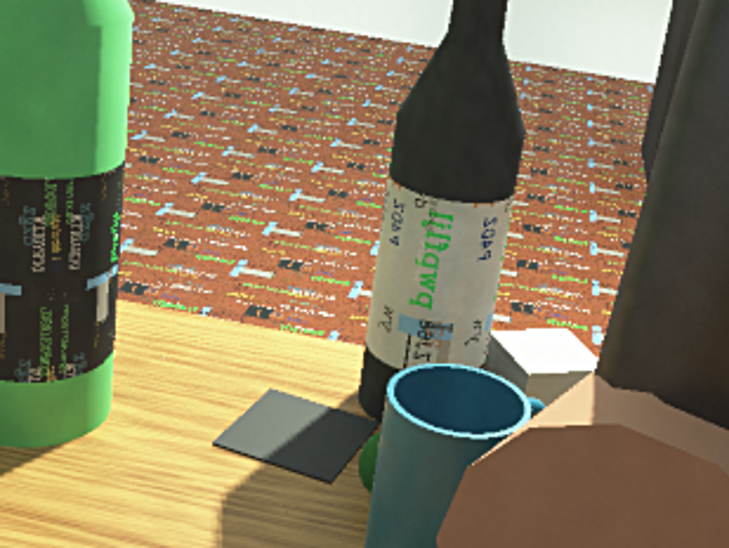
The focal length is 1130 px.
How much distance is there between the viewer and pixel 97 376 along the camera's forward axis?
0.643 m

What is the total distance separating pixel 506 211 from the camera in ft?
2.141

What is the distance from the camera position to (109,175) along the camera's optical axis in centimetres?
59.7

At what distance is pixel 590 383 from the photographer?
0.887ft

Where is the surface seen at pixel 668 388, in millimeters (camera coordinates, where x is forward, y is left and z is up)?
(245, -66, -25)

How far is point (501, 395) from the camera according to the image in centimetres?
55.8

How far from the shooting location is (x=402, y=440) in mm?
519

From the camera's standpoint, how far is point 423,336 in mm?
667

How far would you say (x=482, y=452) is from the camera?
0.509 m
